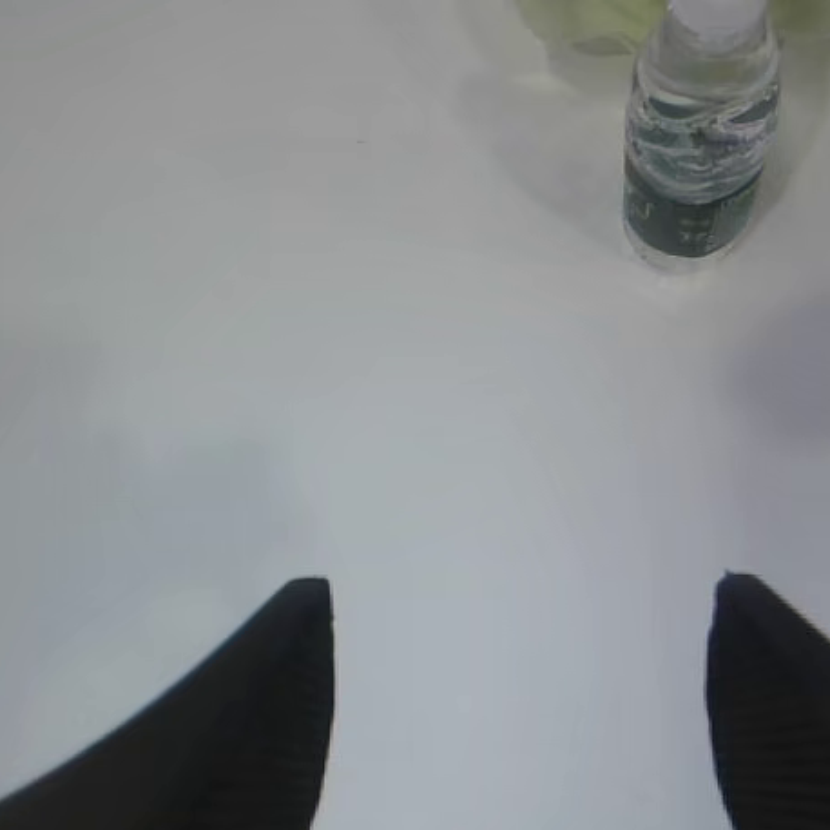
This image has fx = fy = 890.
**Question:** The gripper should point straight at the bottle at pixel (705,86). How far must it move in each in-plane direction? Answer in inches. Just the number. Count left and up as positive.
**Answer:** [-2.6, 2.5]

